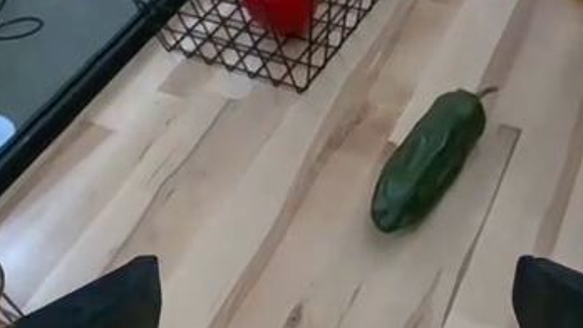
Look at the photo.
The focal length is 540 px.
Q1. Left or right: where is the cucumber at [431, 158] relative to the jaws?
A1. right

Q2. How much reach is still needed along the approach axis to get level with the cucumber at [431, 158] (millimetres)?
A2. 246 millimetres

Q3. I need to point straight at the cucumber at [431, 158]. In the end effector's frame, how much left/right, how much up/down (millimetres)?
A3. right: 81 millimetres / down: 50 millimetres

